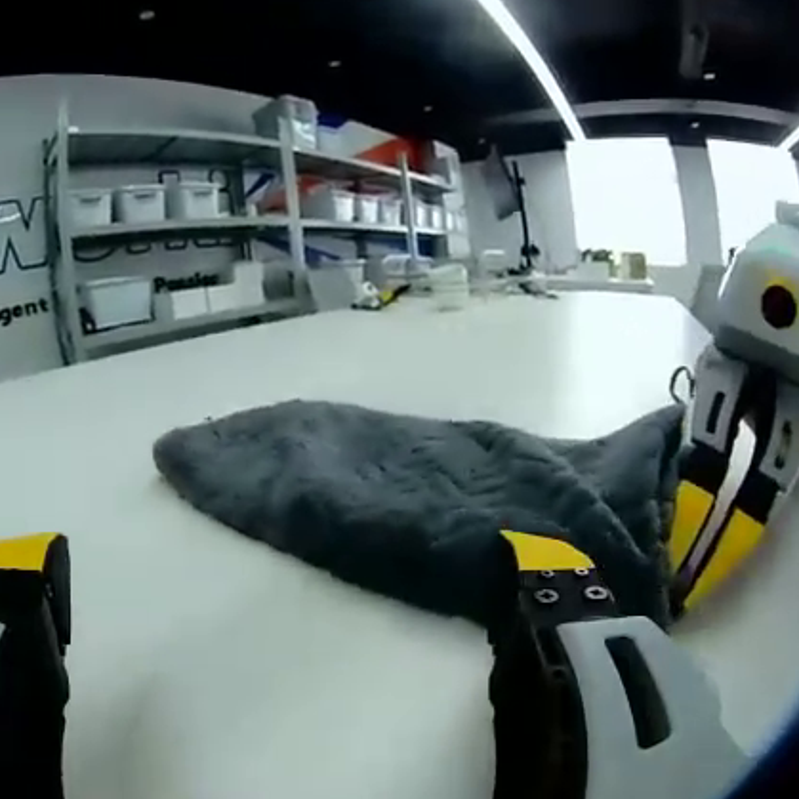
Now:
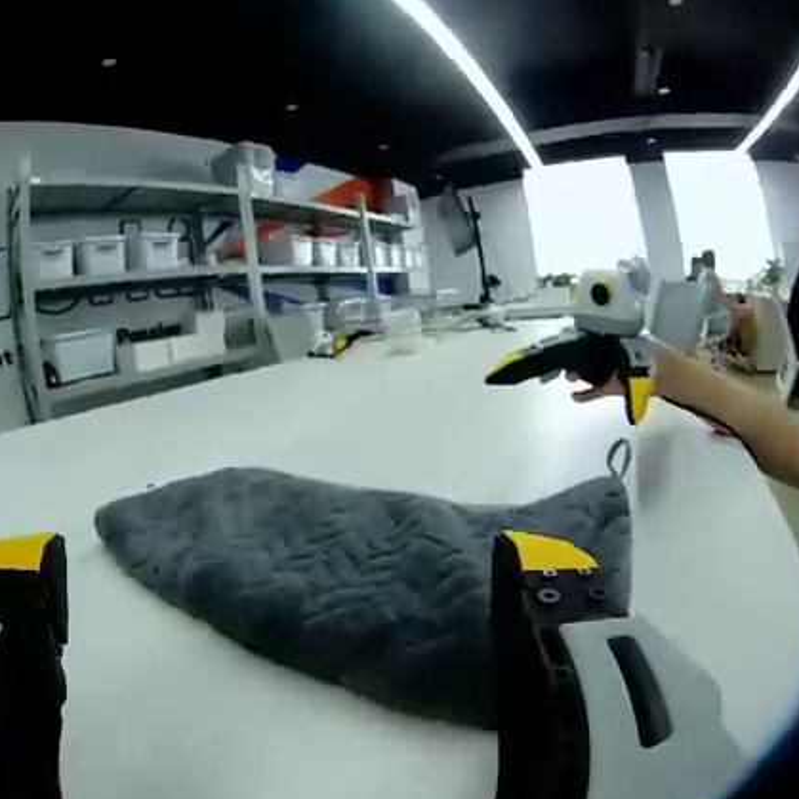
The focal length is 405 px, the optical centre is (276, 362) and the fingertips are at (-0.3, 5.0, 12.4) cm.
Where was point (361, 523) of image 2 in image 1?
[452, 449]
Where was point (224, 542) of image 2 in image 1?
[313, 468]
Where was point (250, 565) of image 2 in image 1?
[349, 489]
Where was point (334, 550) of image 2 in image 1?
[435, 474]
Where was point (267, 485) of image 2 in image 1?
[344, 415]
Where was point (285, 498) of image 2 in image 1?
[366, 427]
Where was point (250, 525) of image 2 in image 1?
[337, 452]
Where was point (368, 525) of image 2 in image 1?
[460, 451]
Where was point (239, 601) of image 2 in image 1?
[349, 524]
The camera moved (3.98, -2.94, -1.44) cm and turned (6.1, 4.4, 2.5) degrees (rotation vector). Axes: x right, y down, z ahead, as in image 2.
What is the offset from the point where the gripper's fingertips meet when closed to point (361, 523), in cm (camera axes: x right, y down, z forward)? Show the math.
In image 1: (452, 449)
Lens distortion: too large to triangulate
Depth by eye ≈ 23.5 cm
Right of the camera ≈ 5.3 cm
Down from the camera ≈ 10.0 cm
Offset = (right, down, depth) − fingertips = (5.3, 10.0, 23.5) − (-0.3, 5.0, 12.4) = (5.6, 5.0, 11.1) cm
Between the fingers? no
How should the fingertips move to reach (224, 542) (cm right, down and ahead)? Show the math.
In image 1: (313, 468)
Lens distortion: too large to triangulate
Depth by eye ≈ 24.0 cm
Right of the camera ≈ -3.3 cm
Down from the camera ≈ 11.5 cm
Offset = (right, down, depth) − fingertips = (-3.3, 11.5, 24.0) − (-0.3, 5.0, 12.4) = (-3.0, 6.5, 11.6) cm
Between the fingers? no
